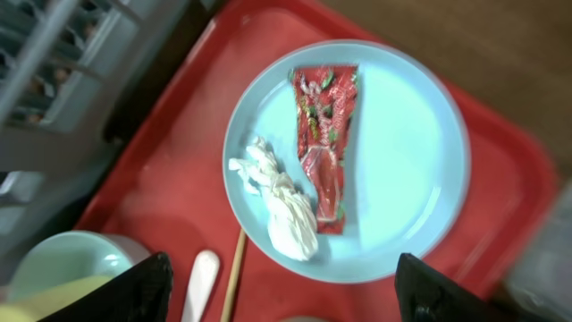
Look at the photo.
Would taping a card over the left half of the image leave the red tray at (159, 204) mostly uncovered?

No.

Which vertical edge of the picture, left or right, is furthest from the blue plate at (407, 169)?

Left.

